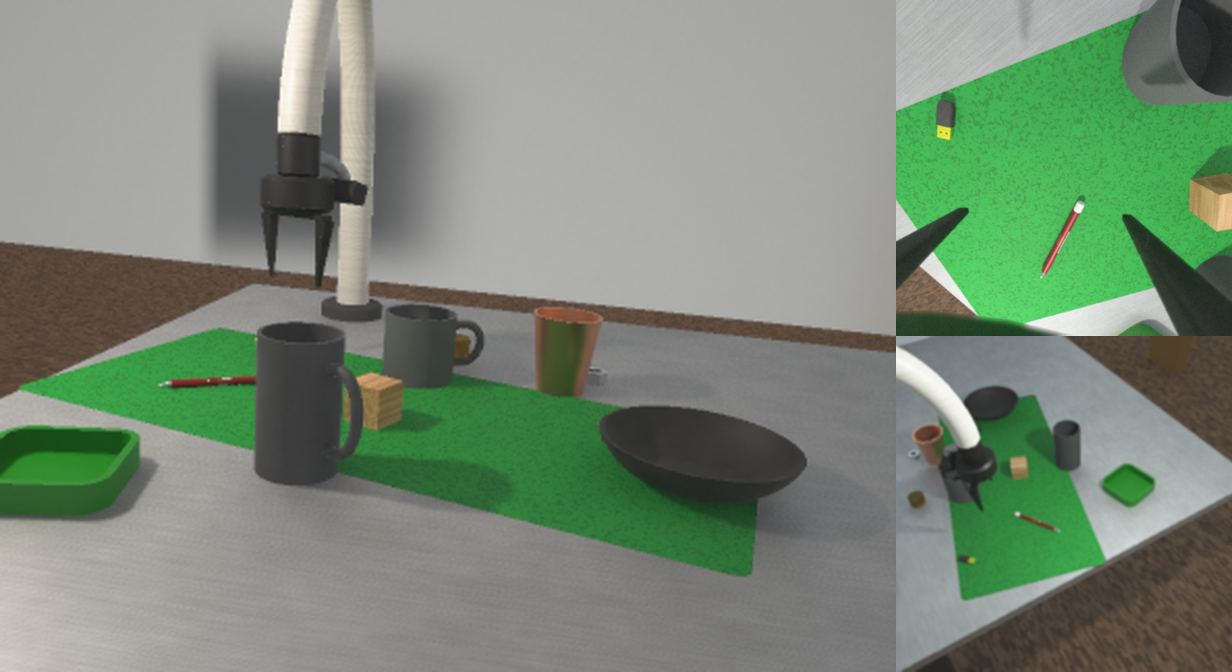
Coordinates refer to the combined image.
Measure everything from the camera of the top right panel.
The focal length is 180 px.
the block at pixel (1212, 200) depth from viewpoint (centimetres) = 17.6
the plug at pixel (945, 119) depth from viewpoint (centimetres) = 17.1
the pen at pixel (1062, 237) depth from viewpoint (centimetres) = 21.3
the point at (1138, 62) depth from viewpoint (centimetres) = 13.5
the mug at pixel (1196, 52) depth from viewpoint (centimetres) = 16.3
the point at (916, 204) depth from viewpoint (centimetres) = 20.6
